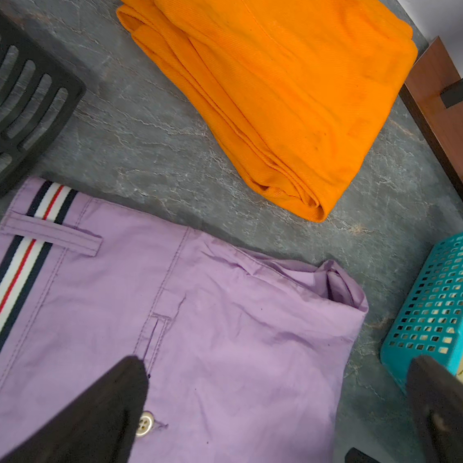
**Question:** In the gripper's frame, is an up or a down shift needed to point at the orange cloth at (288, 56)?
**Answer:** up

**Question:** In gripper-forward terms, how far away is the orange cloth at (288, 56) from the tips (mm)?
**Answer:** about 263 mm

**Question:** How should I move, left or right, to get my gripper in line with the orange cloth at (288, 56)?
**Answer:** right

